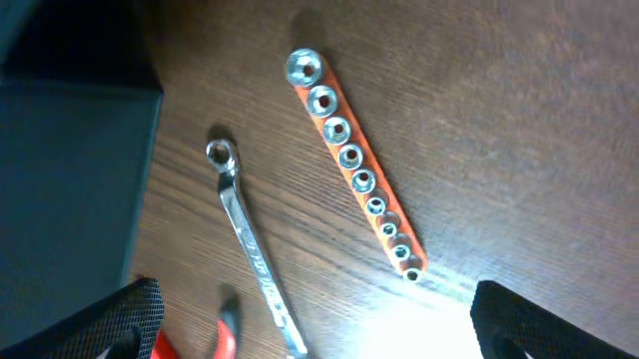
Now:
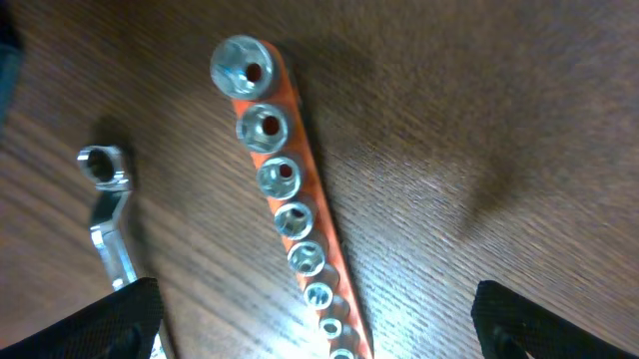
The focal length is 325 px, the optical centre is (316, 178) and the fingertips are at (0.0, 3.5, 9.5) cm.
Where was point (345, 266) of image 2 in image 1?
[392, 191]
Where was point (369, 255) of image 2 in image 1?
[408, 182]
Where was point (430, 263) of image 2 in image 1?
[453, 179]
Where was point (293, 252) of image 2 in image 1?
[352, 181]
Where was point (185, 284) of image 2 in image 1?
[282, 232]
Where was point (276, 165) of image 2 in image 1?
[331, 126]
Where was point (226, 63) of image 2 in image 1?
[292, 67]
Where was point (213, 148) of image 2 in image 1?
[287, 129]
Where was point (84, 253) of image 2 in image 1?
[210, 223]
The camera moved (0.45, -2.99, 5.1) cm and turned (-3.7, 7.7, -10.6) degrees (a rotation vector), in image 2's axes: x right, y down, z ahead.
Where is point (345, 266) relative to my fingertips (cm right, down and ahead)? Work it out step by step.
Match in image 1: (392, 191)
Lens distortion: small
Without the rotation = (392, 191) rotated by (3.7, -7.7, 10.6) degrees = (346, 180)
Disparity in y = 180 - 266 = -86 px
Pixels from centre = 180 - 178 = 2 px
Depth = (focal length · move down - pixels from centre · move ahead) / disparity = (325 · (-2.99) - 2 · 5.1) / (-86) = (-971.75 - 10.2) / (-86) = -981.95 / (-86) = 11.4 cm
Right of the camera = (x - centre x) · depth / focal length = (345 - 316) · 11.4 / 325 = 1.0 cm
Down from the camera = (y - centre y) · depth / focal length = (266 - 178) · 11.4 / 325 = 3.1 cm
Offset = (right, down, depth) - fingertips = (1.0, 3.1, 11.4) - (0.0, 3.5, 9.5) = (1.0, -0.4, 1.9) cm
Would closing now pinch that exact spot? no
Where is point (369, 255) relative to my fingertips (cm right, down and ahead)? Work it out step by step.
Match in image 1: (408, 182)
Lens distortion: small
Without the rotation = (408, 182) rotated by (3.7, -7.7, 10.6) degrees = (362, 174)
Disparity in y = 174 - 255 = -81 px
Pixels from centre = 174 - 178 = -4 px
Depth = (focal length · move down - pixels from centre · move ahead) / disparity = (325 · (-2.99) - (-4) · 5.1) / (-81) = (-971.75 - (-20.4)) / (-81) = -951.35 / (-81) = 11.7 cm
Right of the camera = (x - centre x) · depth / focal length = (369 - 316) · 11.7 / 325 = 1.9 cm
Down from the camera = (y - centre y) · depth / focal length = (255 - 178) · 11.7 / 325 = 2.8 cm
Offset = (right, down, depth) - fingertips = (1.9, 2.8, 11.7) - (0.0, 3.5, 9.5) = (1.9, -0.7, 2.2) cm
Would closing now pinch that exact spot? no
